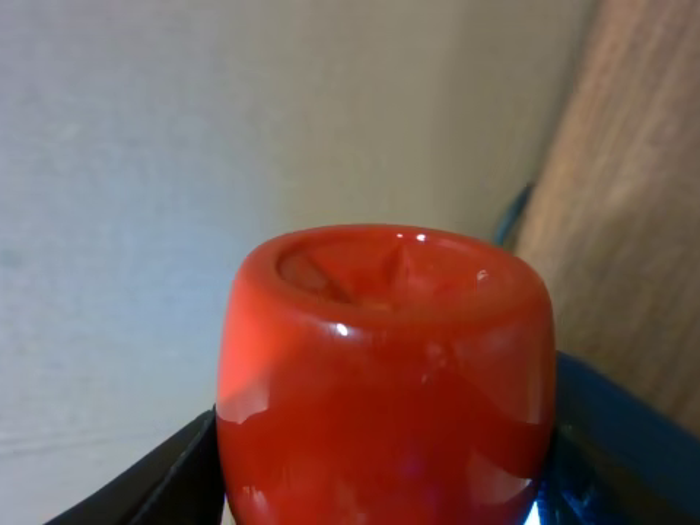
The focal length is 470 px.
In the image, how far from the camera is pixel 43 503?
0.193 m

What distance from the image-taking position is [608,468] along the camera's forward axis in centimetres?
6.6

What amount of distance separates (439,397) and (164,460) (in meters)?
0.042

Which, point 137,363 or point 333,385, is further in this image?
point 137,363

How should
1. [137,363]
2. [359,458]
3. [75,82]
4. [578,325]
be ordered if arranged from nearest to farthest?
[359,458] < [75,82] < [137,363] < [578,325]

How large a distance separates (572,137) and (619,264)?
6.2 cm

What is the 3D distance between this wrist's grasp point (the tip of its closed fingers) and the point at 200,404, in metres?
0.128

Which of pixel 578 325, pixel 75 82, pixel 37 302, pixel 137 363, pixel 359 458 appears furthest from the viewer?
pixel 578 325

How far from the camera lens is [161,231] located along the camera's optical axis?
0.531 feet

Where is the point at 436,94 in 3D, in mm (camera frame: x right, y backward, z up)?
(33, -178, 64)

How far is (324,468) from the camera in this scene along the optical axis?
0.224ft

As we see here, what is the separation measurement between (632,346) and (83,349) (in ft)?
0.671

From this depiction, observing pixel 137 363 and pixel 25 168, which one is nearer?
pixel 25 168

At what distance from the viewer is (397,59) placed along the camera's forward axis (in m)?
0.166

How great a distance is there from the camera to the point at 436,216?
205mm

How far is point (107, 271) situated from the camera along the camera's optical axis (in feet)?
0.528

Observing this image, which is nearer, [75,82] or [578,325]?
[75,82]

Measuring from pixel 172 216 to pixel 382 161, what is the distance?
78 millimetres

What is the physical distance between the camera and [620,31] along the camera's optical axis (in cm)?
18.4

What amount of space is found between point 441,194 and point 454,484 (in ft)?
0.486

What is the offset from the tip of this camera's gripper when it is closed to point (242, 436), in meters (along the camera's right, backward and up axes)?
(-0.023, 0.018, 0.007)

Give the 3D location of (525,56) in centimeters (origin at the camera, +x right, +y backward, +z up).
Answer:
(7.1, -18.6, 8.4)

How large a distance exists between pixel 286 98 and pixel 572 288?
14.6cm

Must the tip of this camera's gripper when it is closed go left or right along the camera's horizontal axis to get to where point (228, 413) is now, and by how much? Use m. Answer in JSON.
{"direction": "left", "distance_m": 0.027}

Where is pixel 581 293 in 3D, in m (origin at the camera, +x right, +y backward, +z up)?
(0.102, -0.201, -0.014)

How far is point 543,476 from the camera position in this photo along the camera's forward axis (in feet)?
0.287

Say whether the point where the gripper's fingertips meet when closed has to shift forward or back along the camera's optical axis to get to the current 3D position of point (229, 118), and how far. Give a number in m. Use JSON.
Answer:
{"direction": "forward", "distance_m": 0.059}
